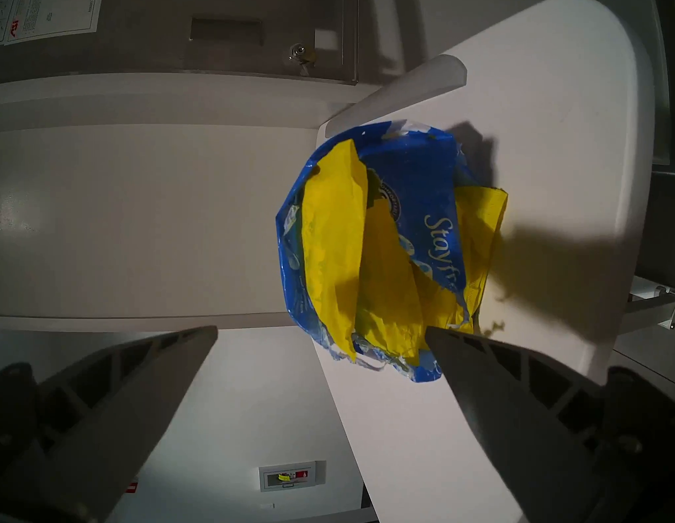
Could you check which is nearer to the camera, the bag at 413,172 or pixel 54,17?
The bag at 413,172
Check if pixel 440,408 is closer to camera than pixel 168,302. (yes/no)
Yes
Which object, pixel 561,164 or pixel 164,142, has more distance to the camera?
Pixel 164,142
From pixel 54,17, how far is the bag at 413,172?
45.9 cm
I want the depth gap: how far behind pixel 596,296 is pixel 280,236?
5.1 cm
